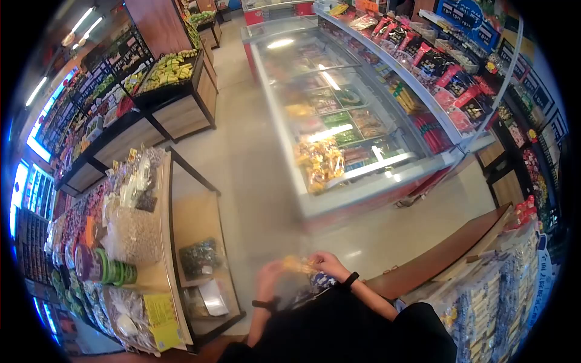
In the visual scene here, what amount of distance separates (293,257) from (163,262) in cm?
64.2

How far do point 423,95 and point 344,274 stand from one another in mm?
876

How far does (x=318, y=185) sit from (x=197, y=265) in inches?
46.00

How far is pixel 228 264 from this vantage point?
4.394ft

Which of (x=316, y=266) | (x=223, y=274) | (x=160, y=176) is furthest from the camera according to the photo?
(x=223, y=274)

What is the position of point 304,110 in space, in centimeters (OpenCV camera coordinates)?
(9.2, -48.8, 120.5)

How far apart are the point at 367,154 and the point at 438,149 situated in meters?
0.438

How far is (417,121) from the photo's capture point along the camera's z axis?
81.3 cm

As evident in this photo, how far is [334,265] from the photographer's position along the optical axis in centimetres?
51.3

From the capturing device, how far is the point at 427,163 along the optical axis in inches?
31.96

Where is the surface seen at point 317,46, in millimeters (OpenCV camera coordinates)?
(296, -1504, 1647)

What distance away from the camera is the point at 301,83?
4.380ft

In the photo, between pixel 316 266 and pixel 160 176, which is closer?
pixel 316 266

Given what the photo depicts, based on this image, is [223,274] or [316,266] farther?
[223,274]

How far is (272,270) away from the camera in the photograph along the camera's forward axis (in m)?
0.556

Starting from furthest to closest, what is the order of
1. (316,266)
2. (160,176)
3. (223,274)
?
1. (223,274)
2. (160,176)
3. (316,266)

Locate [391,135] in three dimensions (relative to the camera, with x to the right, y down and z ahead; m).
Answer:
(0.645, -0.293, 1.032)

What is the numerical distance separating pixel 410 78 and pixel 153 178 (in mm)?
1497

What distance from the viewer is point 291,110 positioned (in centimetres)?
120.7

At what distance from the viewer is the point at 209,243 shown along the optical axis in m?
1.348

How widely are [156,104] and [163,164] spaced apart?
105.6 cm

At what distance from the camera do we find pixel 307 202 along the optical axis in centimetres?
80.8
